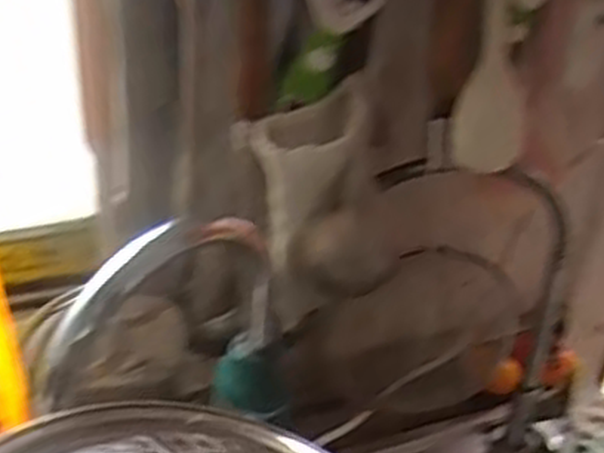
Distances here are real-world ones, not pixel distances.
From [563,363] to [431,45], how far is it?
420 millimetres

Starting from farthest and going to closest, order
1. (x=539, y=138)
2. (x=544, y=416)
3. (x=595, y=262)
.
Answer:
(x=595, y=262) → (x=544, y=416) → (x=539, y=138)

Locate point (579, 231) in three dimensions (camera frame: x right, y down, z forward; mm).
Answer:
(317, 6, 1041)

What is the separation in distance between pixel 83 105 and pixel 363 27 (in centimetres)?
21.8

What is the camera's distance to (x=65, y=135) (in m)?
0.729

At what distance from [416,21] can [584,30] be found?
0.158 meters

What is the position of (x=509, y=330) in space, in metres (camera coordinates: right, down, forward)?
(0.203, 0.102, 0.885)

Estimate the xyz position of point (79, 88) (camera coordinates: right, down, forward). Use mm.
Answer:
(-165, -102, 708)

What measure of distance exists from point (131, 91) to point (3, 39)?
0.318 feet

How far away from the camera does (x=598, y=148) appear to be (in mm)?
922

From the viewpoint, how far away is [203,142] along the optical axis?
745 millimetres

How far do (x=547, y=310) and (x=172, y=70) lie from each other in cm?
42.6

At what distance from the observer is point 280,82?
0.742m

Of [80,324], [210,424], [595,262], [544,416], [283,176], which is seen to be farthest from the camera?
[595,262]

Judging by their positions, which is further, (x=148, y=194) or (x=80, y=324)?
(x=148, y=194)

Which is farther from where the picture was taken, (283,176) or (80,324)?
(283,176)

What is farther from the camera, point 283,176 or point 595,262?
point 595,262

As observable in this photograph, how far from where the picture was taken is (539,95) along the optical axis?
31.65 inches

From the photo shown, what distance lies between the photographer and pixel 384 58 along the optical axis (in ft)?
2.585

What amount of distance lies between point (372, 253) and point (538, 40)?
0.229 meters

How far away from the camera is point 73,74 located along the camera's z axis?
2.318ft

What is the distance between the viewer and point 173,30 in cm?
69.9

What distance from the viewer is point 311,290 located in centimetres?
80.1
